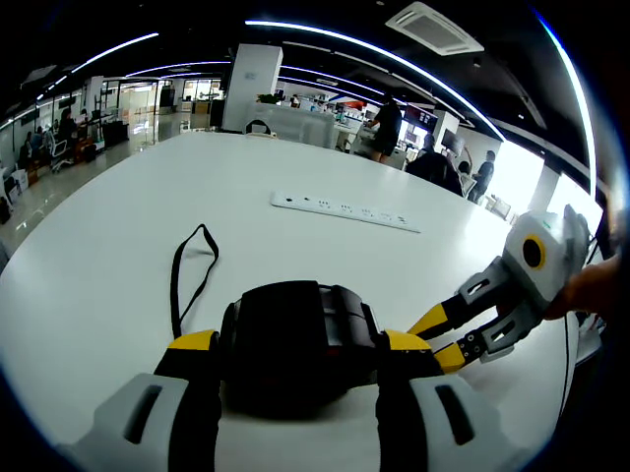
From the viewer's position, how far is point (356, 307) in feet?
0.309

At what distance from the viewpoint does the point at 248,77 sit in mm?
3713

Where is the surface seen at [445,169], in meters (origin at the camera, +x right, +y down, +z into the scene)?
(0.958, -0.468, 1.149)

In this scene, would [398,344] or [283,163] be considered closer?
[398,344]

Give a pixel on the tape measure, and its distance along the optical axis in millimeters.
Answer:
(297, 337), 71 millimeters

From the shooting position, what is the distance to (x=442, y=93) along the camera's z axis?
3.561m

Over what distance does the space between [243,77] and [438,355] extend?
5537 mm

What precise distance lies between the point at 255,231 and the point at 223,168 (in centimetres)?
24.1

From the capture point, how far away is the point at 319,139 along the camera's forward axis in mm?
915

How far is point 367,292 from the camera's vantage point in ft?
0.701

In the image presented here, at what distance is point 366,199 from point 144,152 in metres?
0.635

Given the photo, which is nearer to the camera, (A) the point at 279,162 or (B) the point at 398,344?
(B) the point at 398,344

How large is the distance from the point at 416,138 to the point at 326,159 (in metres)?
3.335

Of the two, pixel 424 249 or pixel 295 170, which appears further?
pixel 295 170

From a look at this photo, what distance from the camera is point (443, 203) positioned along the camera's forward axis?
2.162 feet

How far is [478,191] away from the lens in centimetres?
290.0

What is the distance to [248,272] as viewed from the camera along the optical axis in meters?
0.200

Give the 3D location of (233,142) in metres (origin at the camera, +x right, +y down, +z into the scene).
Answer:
(-0.258, -0.336, 0.646)
